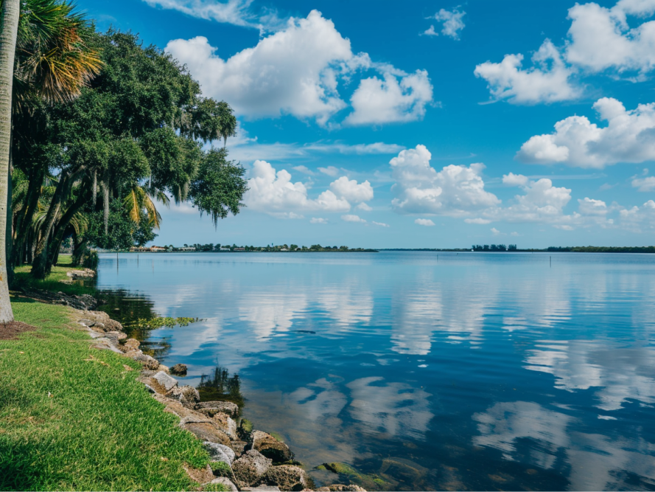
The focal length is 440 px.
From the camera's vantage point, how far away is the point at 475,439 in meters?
9.27

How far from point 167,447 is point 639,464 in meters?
8.39

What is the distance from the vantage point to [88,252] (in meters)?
63.8

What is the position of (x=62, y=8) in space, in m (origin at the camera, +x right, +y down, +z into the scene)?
(-8.44, -7.55, 13.92)

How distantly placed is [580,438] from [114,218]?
33.0 m

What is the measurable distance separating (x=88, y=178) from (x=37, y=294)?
22.8 feet

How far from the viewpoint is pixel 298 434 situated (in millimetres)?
9445

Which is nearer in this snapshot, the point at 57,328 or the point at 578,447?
the point at 578,447

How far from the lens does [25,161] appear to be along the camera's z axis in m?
21.0

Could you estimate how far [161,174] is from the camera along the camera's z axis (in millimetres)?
22877

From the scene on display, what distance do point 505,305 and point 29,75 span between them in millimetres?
29790

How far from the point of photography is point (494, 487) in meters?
7.44

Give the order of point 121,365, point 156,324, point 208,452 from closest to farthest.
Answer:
point 208,452 → point 121,365 → point 156,324

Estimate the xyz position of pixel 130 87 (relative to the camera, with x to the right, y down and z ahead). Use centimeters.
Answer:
(-909, -729, 2018)

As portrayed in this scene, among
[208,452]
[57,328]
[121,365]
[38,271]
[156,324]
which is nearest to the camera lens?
[208,452]

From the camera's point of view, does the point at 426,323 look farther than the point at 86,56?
Yes

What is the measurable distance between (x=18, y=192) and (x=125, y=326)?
100 feet

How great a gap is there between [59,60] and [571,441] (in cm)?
1791

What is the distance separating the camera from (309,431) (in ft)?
31.6

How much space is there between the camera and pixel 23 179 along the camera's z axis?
4028cm

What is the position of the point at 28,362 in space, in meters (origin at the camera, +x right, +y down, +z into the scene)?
(-5.81, 2.26, 8.48)

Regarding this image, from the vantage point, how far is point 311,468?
8004 millimetres

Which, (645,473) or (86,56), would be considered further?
(86,56)
